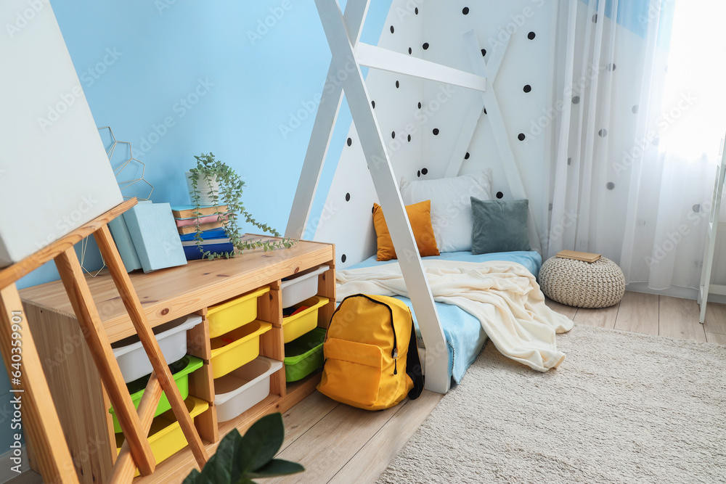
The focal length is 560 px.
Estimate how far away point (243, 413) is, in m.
1.890
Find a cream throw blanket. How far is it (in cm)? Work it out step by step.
Pixel: (480, 299)
Opposite edges: (338, 271), (569, 329)
Apparent span = √((569 − 338)² + (329 − 271)²) = 238 px
True span ≈ 105.1 cm
Distance from the camera = focal length × true span ÷ apparent span = 560 × 105.1 ÷ 238 = 247.3 cm
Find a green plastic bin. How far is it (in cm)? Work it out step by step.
Pixel: (164, 403)
Opposite edges: (113, 418), (201, 361)
Apparent span = √((201 − 113)² + (418 − 361)²) = 105 px
True span ≈ 30.6 cm
Distance from the camera = focal length × true span ÷ apparent span = 560 × 30.6 ÷ 105 = 163.2 cm
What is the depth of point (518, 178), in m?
3.357
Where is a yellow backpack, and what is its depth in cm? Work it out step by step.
Pixel: (371, 353)
Opposite edges: (371, 295), (371, 408)
Apparent span = 408 − 295 = 113 px
True span ≈ 39.9 cm
Distance from the camera = focal length × true span ÷ apparent span = 560 × 39.9 ÷ 113 = 197.7 cm
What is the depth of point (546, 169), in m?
3.280
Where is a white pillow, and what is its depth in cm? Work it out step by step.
Pixel: (450, 205)
Opposite edges: (441, 178), (465, 249)
Apparent span = √((465 − 441)² + (249 − 178)²) = 75 px
True span ≈ 43.9 cm
Distance from the camera = focal length × true span ÷ apparent span = 560 × 43.9 ÷ 75 = 327.8 cm
